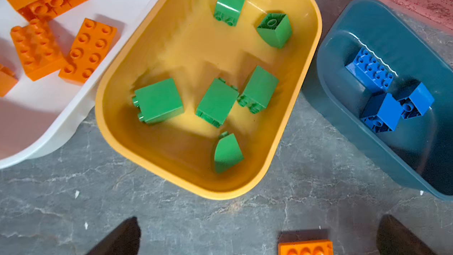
**To set a block down between the green brick @ (x=157, y=98) and the blue brick @ (x=381, y=115) in the image, which side of the blue brick @ (x=381, y=115) should it go on, right or left?**
left

**Rotate the picture so its right edge becomes the top. Is the green brick @ (x=157, y=98) now below or above the blue brick @ (x=381, y=115)?**
below

